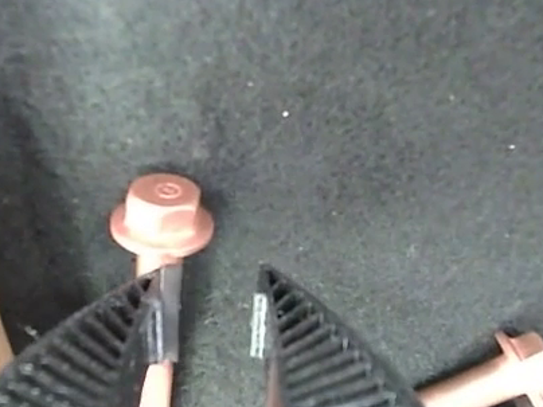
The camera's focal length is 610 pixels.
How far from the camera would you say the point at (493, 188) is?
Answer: 13.6 cm
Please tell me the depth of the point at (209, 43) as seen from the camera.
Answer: 11.5 cm
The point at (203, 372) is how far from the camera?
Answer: 15.9 cm
